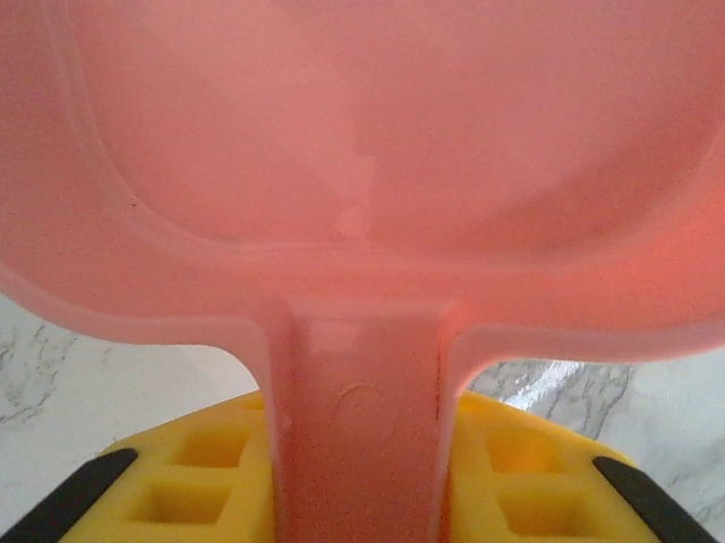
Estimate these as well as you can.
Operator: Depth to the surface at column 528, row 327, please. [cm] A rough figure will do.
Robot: 6 cm
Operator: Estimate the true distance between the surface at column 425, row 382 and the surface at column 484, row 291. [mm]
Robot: 21 mm
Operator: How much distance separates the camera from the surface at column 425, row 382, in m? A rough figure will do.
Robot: 0.06 m
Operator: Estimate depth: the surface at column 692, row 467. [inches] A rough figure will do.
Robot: 8 in
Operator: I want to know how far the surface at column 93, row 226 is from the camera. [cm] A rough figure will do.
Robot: 9 cm
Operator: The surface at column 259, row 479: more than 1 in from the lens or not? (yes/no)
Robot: yes
